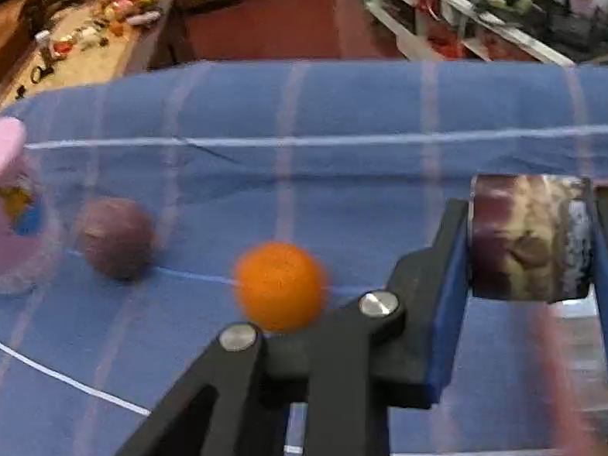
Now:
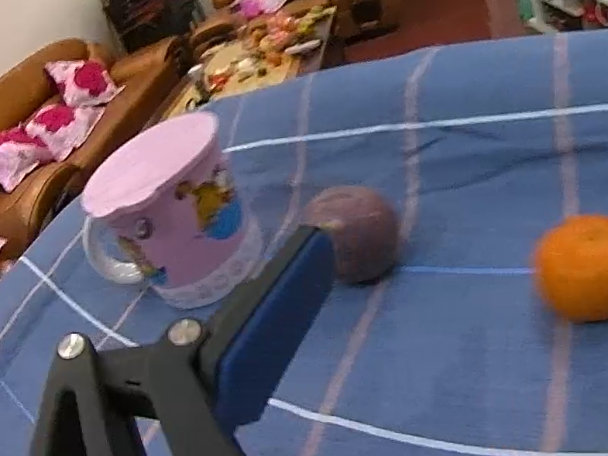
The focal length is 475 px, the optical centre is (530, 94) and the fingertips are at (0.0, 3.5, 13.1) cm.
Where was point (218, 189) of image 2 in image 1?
[22, 192]
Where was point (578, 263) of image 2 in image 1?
[260, 284]
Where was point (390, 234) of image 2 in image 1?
[145, 241]
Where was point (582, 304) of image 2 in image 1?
[265, 316]
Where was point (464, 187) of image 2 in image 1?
[209, 202]
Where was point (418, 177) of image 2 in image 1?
[177, 189]
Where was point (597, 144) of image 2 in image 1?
[311, 174]
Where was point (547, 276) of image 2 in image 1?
[245, 290]
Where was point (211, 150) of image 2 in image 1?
[15, 158]
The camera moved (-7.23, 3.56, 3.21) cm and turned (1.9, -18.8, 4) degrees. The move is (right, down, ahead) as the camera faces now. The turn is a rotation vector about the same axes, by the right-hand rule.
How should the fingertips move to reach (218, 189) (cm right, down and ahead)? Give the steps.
Match in image 1: (22, 192)
Lens distortion: too large to triangulate
Depth ≈ 21.6 cm
Right of the camera ≈ -17.2 cm
Down from the camera ≈ 5.2 cm
Offset = (right, down, depth) − fingertips = (-17.2, 5.2, 21.6) − (0.0, 3.5, 13.1) = (-17.2, 1.7, 8.5) cm
Would the fingertips close on that exact spot? no
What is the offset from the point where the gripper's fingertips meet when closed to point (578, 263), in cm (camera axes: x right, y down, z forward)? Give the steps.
Match in image 1: (260, 284)
Lens distortion: too large to triangulate
Depth ≈ 17.4 cm
Right of the camera ≈ 1.8 cm
Down from the camera ≈ 6.5 cm
Offset = (right, down, depth) − fingertips = (1.8, 6.5, 17.4) − (0.0, 3.5, 13.1) = (1.8, 3.0, 4.3) cm
Would the fingertips close on that exact spot? no
